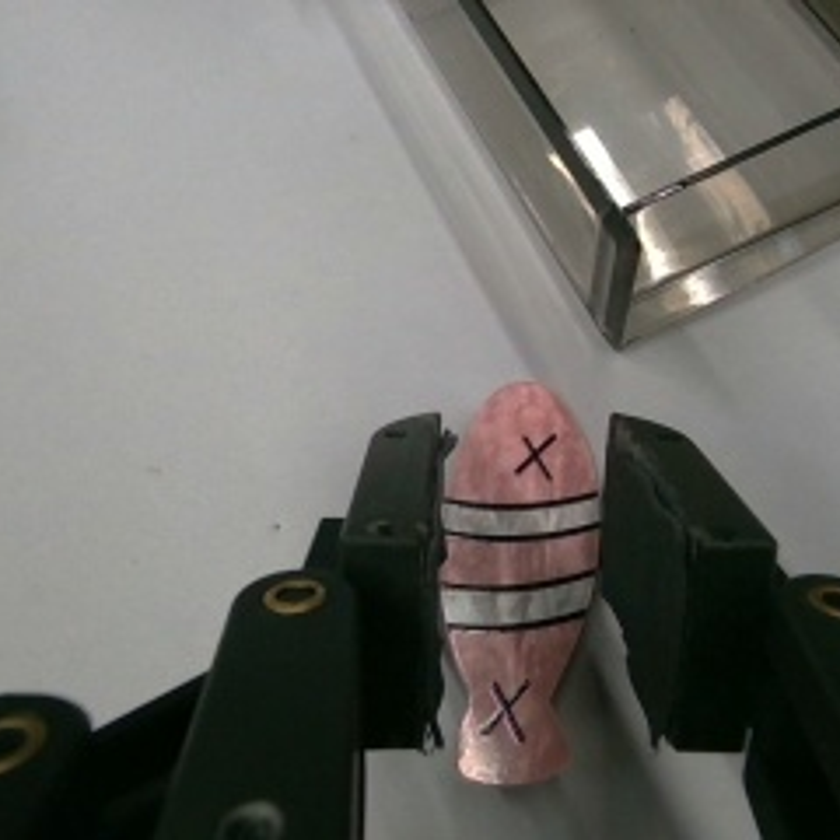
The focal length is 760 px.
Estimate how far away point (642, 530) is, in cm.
7.8
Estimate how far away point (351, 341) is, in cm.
12.5
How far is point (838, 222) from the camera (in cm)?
12.5
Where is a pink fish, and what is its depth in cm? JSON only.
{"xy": [516, 579], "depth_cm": 9.0}
